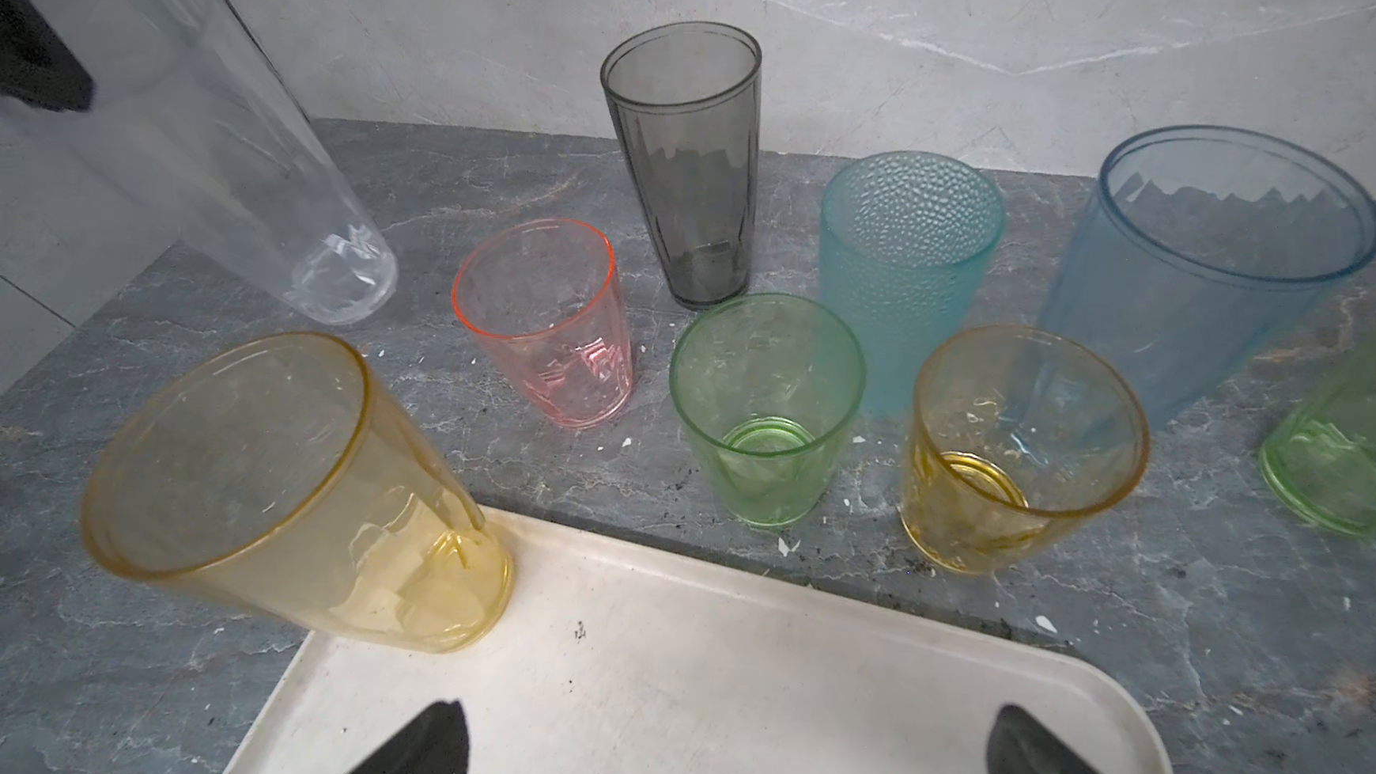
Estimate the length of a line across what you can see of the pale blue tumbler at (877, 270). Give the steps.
Actual span ≈ 7.0 cm
Edge pixels: (820, 245), (967, 309)
Span in the image = √((967 - 820)² + (309 - 245)²) = 160 px
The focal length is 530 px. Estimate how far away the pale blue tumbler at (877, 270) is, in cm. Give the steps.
Distance from the camera = focal length · actual span / span in the image = 530 · 7.0 / 160 = 23.2 cm
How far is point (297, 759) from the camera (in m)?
0.24
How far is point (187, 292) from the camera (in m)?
0.44
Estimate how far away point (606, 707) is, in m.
0.24
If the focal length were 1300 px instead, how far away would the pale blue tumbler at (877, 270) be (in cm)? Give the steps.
Distance from the camera = focal length · actual span / span in the image = 1300 · 7.0 / 160 = 56.9 cm
